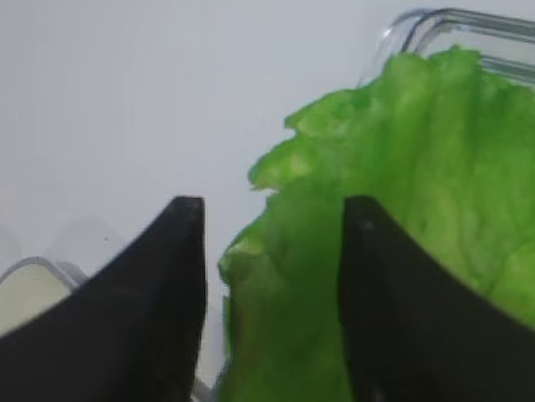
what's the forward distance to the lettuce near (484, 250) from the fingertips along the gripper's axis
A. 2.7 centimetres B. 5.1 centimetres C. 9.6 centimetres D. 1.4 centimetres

A

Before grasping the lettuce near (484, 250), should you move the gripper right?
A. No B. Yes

B

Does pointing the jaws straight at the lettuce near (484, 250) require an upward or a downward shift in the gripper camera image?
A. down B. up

A

